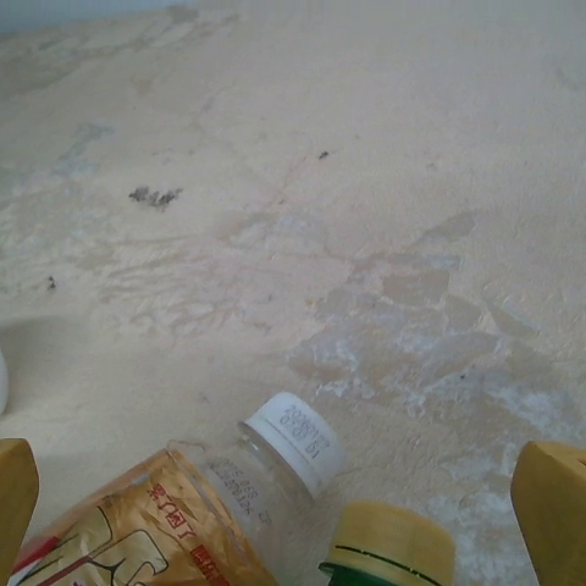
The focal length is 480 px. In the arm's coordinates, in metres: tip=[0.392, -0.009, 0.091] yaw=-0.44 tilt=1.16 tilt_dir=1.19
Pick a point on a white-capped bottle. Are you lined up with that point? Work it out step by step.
White-capped bottle: at (293, 446)
Going straight down, the gripper lands at: (295, 521)
Gap right in the image: about 0.000 m
Gap up in the image: about 0.017 m
Image right, in the arm's axes = (cos(yaw), sin(yaw)) = (cos(-0.44), sin(-0.44)) = (0.905, -0.426)
Image up, in the arm's axes = (-sin(yaw), cos(yaw)) = (0.426, 0.905)
Move = gap right * image right + gap up * image up = 0.000 * (0.905, -0.426) + 0.017 * (0.426, 0.905) = (0.007, 0.015) m
New position = tip + move = (0.392, -0.009) + (0.007, 0.015) = (0.399, 0.006) m
Length of the move = sqrt(0.007^2 + 0.015^2) = 0.017 m
Lined up (within 0.02 m)? 0.017 < 0.02, so yes
